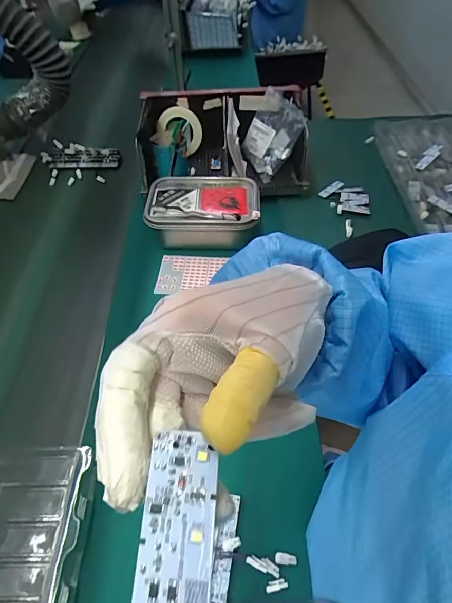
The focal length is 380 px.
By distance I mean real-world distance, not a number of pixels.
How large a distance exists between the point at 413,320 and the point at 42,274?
900mm

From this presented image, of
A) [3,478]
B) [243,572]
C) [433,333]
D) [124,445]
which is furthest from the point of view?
[3,478]

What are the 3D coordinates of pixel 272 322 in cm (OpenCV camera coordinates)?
(2.0, 0.9, 15.9)

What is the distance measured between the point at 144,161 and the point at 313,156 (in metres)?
0.431

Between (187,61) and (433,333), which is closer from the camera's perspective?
(433,333)

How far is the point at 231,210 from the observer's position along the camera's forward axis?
2.567 ft

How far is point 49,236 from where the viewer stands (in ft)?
3.106

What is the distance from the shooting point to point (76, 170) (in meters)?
1.033

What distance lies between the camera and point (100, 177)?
102.0 cm

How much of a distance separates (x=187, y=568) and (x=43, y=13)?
2.336m

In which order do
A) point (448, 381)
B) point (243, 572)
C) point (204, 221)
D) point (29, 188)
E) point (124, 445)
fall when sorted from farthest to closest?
point (29, 188), point (204, 221), point (243, 572), point (448, 381), point (124, 445)

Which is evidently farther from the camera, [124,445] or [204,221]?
[204,221]

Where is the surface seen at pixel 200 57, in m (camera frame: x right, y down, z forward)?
(-0.098, -0.923, 1.418)

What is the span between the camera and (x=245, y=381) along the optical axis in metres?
0.137

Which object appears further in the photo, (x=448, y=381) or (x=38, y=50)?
(x=38, y=50)

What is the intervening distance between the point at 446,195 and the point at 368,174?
0.680 feet

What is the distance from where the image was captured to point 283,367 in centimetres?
14.7

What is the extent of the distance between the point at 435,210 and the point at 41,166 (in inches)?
40.28

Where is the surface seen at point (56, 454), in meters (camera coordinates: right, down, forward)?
(-0.246, 0.222, 0.545)

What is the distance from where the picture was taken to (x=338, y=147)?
3.367 feet

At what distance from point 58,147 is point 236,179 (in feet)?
1.788

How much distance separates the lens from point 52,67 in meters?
0.879

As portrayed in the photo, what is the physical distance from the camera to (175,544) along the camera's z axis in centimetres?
11.9
